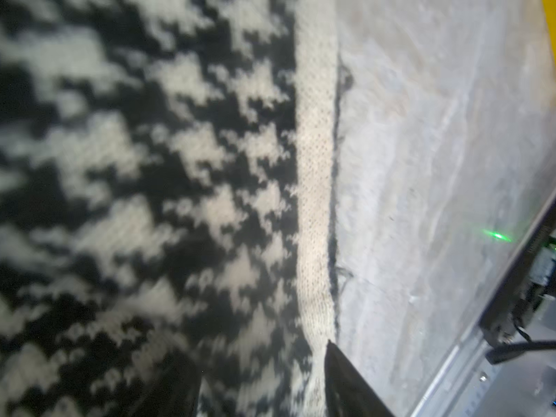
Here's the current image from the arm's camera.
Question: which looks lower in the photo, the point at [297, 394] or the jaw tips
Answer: the point at [297, 394]

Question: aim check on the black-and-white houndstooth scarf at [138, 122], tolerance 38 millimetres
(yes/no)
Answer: no

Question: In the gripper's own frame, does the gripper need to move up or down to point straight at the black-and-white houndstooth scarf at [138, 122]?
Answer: up

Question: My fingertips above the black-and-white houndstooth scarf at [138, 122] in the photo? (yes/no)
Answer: no

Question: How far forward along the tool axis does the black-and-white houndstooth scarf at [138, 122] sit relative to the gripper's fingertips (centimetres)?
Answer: 1.4 centimetres

